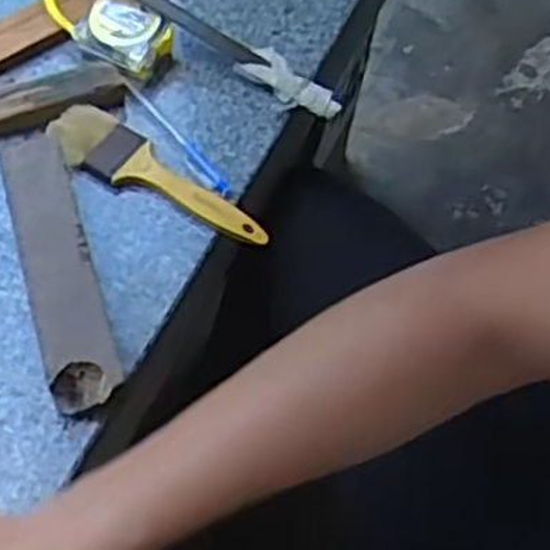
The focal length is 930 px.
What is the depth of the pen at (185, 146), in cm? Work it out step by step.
Edges: (128, 84), (229, 195)
Actual size across the line of sight ≈ 11.1 cm
Size in the image = √((229 - 128)² + (195 - 84)²) = 150 px
Distance = focal length · actual size / size in the image = 930 · 11.1 / 150 = 68.8 cm
